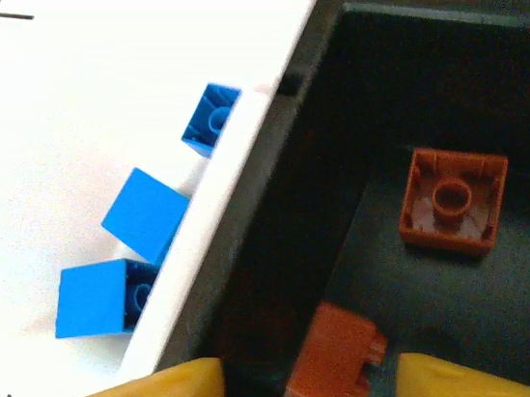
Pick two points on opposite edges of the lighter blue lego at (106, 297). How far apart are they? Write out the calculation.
Actual size ≈ 3.1 cm
Edges: (104, 262), (109, 333)
Size in pixels = √((109 − 104)² + (333 − 262)²) = 71 px
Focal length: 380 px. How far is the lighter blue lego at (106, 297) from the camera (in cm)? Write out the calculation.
Depth = focal length × actual size / size in pixels = 380 × 3.1 / 71 = 16.6 cm
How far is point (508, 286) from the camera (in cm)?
13.9
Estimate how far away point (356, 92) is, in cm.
12.0
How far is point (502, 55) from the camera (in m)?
0.09
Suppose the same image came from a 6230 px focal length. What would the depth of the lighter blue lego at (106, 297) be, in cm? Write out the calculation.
Depth = focal length × actual size / size in pixels = 6230 × 3.1 / 71 = 272.0 cm
